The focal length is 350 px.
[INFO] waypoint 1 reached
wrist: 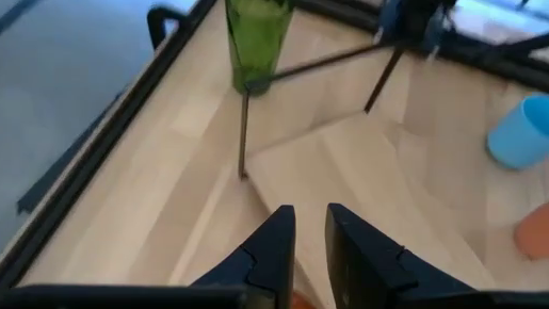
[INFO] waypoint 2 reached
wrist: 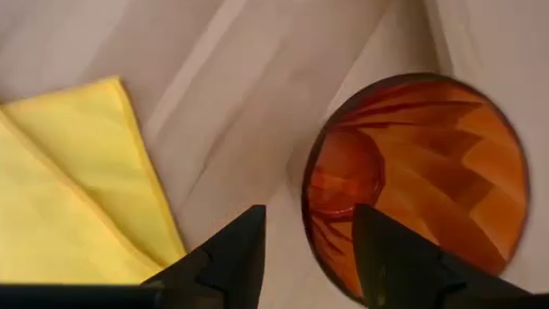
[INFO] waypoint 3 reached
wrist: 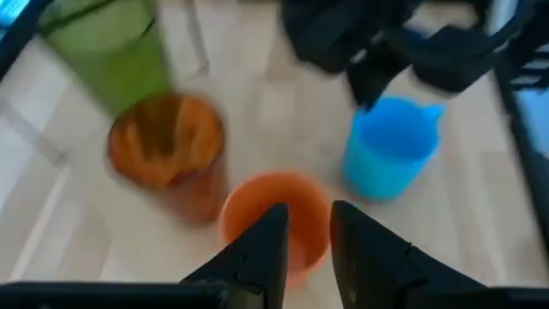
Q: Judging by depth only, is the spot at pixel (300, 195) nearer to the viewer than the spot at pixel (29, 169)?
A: Yes
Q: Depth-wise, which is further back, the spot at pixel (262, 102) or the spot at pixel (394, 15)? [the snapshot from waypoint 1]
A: The spot at pixel (394, 15), it's more distant.
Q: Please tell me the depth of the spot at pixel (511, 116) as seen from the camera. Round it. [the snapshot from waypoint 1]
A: About 50cm from the camera.
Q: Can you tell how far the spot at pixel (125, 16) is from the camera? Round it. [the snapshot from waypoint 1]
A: I'd say 183cm.
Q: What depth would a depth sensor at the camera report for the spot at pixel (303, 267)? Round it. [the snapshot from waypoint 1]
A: It's 38cm away.
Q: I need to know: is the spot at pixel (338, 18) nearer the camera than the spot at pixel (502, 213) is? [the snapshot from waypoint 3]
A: Yes
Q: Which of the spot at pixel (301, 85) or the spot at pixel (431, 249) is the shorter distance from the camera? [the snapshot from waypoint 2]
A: It's the spot at pixel (431, 249).
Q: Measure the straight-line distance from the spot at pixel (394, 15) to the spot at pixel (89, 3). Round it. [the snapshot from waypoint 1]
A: The distance is about 179cm.
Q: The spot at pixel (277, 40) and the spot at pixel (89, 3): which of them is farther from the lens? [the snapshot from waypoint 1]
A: It would be the spot at pixel (89, 3).
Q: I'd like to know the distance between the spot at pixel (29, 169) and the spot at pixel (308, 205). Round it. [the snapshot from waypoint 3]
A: 37cm
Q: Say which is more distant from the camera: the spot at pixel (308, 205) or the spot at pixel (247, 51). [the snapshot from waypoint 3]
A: That's the spot at pixel (247, 51).
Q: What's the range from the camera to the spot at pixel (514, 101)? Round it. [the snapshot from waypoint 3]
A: It's about 46cm away.
